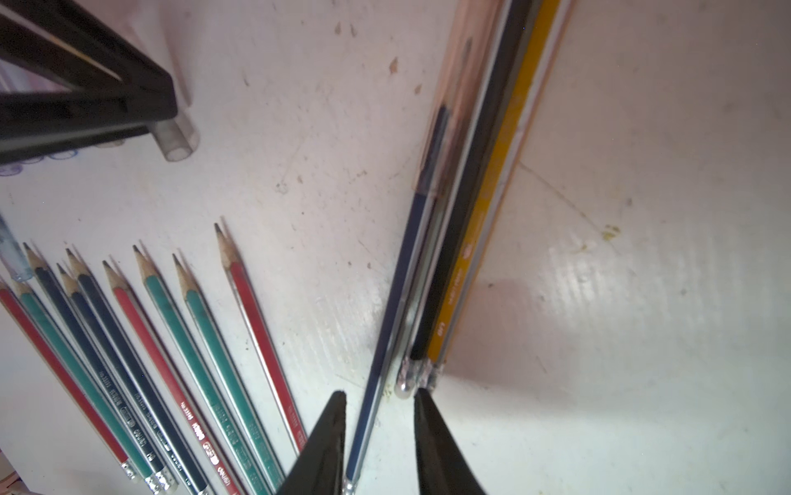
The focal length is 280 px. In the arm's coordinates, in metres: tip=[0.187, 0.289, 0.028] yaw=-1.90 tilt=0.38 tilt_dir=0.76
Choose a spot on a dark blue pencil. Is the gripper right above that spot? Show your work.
Dark blue pencil: at (389, 321)
Spot straight below the gripper: (397, 374)
Error right in the image ~ -0.003 m
Error up in the image ~ 0.020 m
Image right, in the arm's axes = (cos(yaw), sin(yaw)) = (cos(-1.90), sin(-1.90)) = (-0.323, -0.946)
Image up, in the arm's axes = (-sin(yaw), cos(yaw)) = (0.946, -0.323)
Move = error right * image right + error up * image up = -0.003 * (-0.323, -0.946) + 0.020 * (0.946, -0.323) = (0.020, -0.004) m
Goal = tip + move = (0.187, 0.289) + (0.020, -0.004) = (0.207, 0.285) m
Distance to move = sqrt(0.020**2 + (-0.004)**2) = 0.02040 m
Lined up (within 0.02 m)? 0.02040 >= 0.02, so no
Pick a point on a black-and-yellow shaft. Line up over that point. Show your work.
Black-and-yellow shaft: at (466, 257)
Spot straight below the gripper: (397, 374)
Error right in the image ~ 0.023 m
Error up in the image ~ 0.047 m
Image right, in the arm's axes = (cos(yaw), sin(yaw)) = (cos(-1.90), sin(-1.90)) = (-0.323, -0.946)
Image up, in the arm's axes = (-sin(yaw), cos(yaw)) = (0.946, -0.323)
Move = error right * image right + error up * image up = 0.023 * (-0.323, -0.946) + 0.047 * (0.946, -0.323) = (0.037, -0.037) m
Goal = tip + move = (0.187, 0.289) + (0.037, -0.037) = (0.224, 0.252) m
Distance to move = sqrt(0.037**2 + (-0.037)**2) = 0.052 m
Lined up before moving (within 0.02 m)? 0.052 >= 0.02, so no
